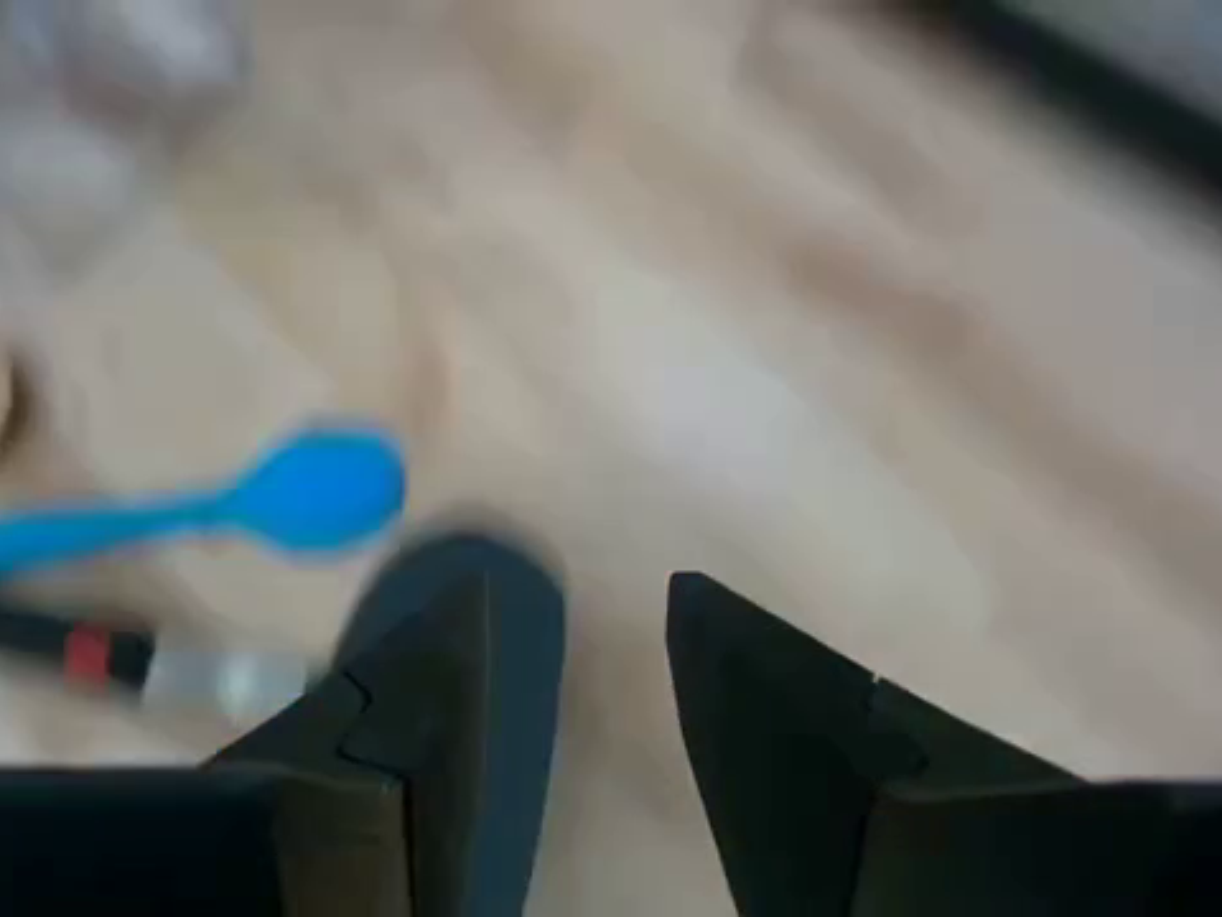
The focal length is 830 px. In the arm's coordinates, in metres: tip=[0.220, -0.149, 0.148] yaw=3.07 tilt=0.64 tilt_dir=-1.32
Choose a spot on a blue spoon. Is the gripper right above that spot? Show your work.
Blue spoon: at (316, 497)
Where the gripper would land: (653, 640)
Error right in the picture ≈ -0.118 m
Error up in the picture ≈ 0.050 m
Picture right, in the arm's axes = (cos(yaw), sin(yaw)) = (cos(3.07), sin(3.07)) = (-0.997, 0.072)
Picture up, in the arm's axes = (-sin(yaw), cos(yaw)) = (-0.072, -0.997)
Move = error right × picture right + error up × picture up = -0.118 × (-0.997, 0.072) + 0.050 × (-0.072, -0.997) = (0.114, -0.058) m
Target = tip + move = (0.220, -0.149) + (0.114, -0.058) = (0.334, -0.207) m
Length of the move = √(0.114² + (-0.058)²) = 0.128 m
Lined up (within 0.02 m)? 0.128 ≥ 0.02, so no
